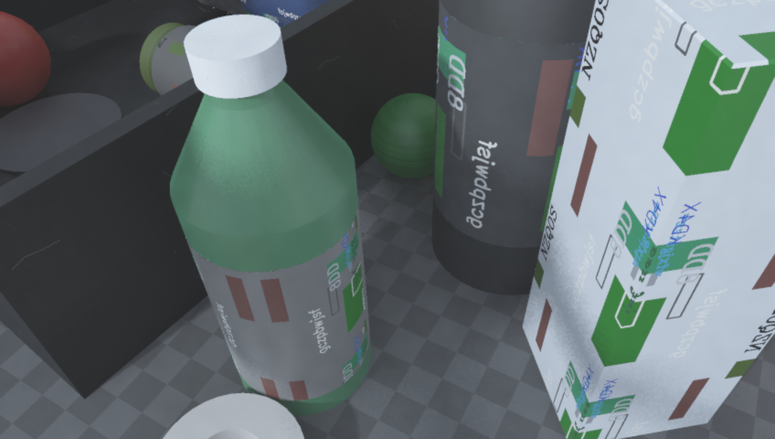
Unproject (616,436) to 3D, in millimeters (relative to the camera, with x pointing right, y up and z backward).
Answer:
(105, -100, -271)

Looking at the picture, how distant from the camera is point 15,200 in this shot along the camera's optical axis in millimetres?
226

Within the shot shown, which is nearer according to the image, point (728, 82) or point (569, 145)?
point (728, 82)

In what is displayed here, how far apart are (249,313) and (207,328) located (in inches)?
4.24

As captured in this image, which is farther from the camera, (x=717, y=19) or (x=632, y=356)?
(x=632, y=356)

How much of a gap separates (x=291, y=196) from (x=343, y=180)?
0.023 meters

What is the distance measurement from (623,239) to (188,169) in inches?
5.85

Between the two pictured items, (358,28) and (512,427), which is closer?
(512,427)

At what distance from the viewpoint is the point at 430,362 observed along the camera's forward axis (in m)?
0.305

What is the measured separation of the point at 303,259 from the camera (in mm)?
212

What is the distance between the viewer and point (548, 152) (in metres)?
0.263

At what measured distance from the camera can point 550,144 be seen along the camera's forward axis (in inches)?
10.25

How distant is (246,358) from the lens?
25.9cm

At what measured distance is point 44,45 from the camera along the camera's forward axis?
473 mm

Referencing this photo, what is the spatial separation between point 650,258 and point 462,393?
0.142 metres

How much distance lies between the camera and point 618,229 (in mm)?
197

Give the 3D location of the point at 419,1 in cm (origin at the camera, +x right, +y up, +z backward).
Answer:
(2.2, 14.7, -39.7)
